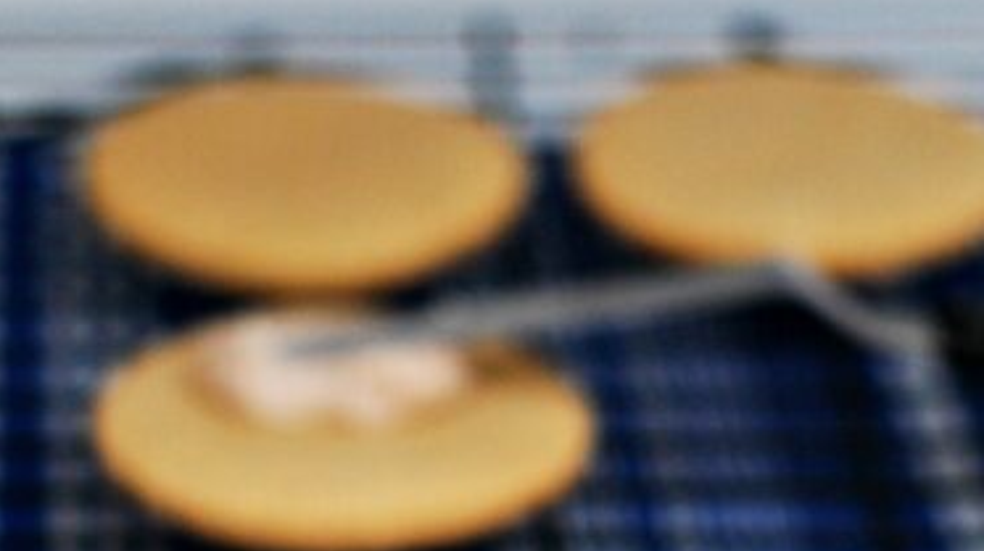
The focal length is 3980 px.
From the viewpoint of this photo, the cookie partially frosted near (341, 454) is 63 cm away.
